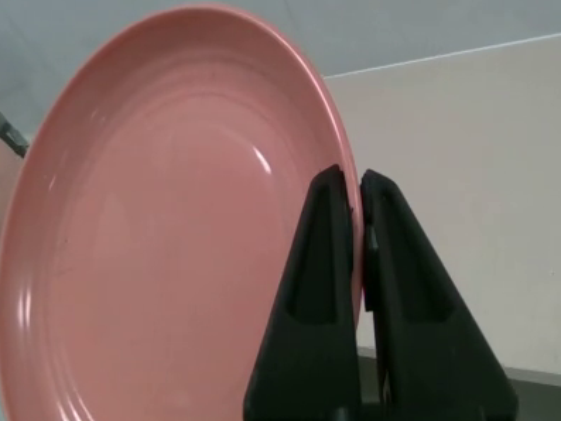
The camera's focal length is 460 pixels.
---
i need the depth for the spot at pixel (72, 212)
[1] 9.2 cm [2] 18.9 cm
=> 2
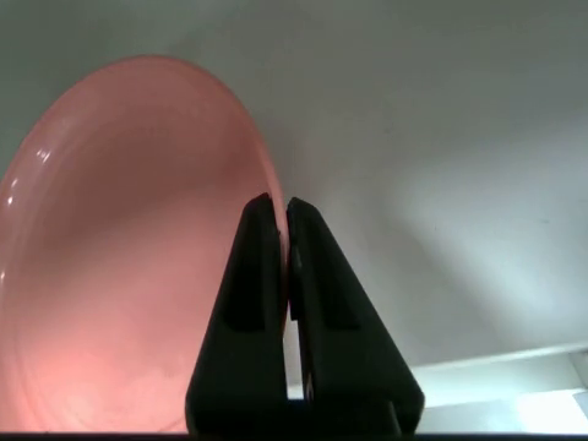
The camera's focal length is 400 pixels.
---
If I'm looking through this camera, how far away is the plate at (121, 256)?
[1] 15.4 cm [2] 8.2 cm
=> 1
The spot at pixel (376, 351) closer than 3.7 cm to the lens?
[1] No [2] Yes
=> 1
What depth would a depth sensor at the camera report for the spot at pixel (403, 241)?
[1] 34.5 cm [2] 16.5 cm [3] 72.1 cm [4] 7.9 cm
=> 2
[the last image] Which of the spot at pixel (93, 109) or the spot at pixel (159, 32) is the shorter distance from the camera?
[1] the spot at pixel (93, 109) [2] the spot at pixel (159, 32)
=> 1
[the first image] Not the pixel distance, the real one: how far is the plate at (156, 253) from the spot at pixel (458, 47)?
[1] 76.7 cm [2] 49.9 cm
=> 1
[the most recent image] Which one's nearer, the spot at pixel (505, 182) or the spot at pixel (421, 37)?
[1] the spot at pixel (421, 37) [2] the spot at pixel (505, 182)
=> 2
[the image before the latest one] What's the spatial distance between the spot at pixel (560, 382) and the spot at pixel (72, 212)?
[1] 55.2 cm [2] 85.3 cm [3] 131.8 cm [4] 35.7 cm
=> 4
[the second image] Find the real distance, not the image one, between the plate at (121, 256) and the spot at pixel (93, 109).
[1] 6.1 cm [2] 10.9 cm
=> 1
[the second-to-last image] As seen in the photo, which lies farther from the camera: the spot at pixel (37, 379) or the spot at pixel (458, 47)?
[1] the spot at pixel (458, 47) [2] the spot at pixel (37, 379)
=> 1
